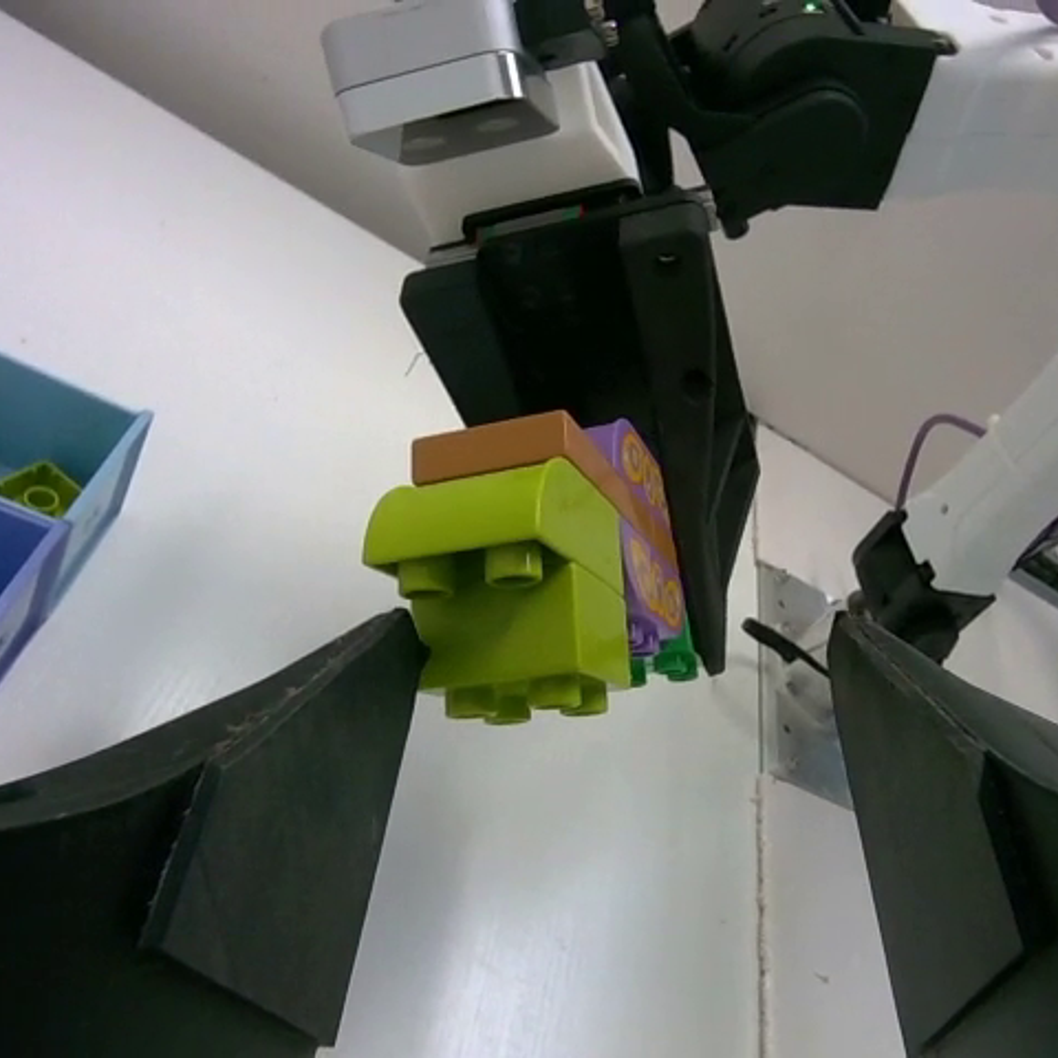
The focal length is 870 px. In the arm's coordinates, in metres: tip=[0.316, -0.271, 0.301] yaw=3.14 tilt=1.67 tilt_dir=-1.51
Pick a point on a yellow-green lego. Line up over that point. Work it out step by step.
Yellow-green lego: at (505, 560)
Where the gripper would land: below the picture
Offset right in the picture ≈ -0.024 m
Offset up in the picture ≈ 0.002 m
Picture right, in the arm's axes = (cos(yaw), sin(yaw)) = (cos(3.14), sin(3.14)) = (-1.000, 0.002)
Picture up, in the arm's axes = (-sin(yaw), cos(yaw)) = (-0.002, -1.000)
Move = offset right × picture right + offset up × picture up = -0.024 × (-1.000, 0.002) + 0.002 × (-0.002, -1.000) = (0.024, -0.002) m
Target = tip + move = (0.316, -0.271) + (0.024, -0.002) = (0.340, -0.273) m
Distance to move = √(0.024² + (-0.002)²) = 0.024 m
Lined up before moving (within 0.02 m)? 0.024 ≥ 0.02, so no
